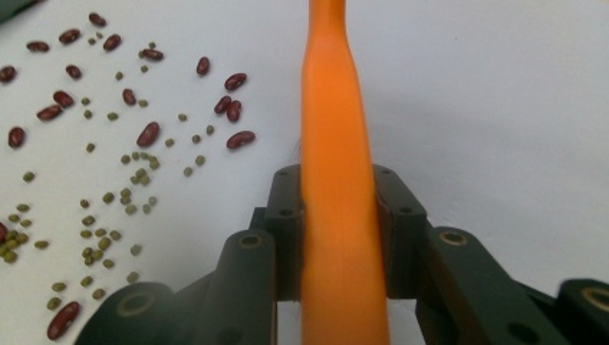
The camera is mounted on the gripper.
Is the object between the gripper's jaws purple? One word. Orange.
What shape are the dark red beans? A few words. Small, elongated ovals.
How far would I have to move to get from point [129, 144] to the handle at pixel [338, 144] in a straight line? About 15.8 cm.
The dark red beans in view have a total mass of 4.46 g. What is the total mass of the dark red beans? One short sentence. The dark red beans have a total mass of 4.46 g.
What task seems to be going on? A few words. Sweeping up or gathering scattered beans.
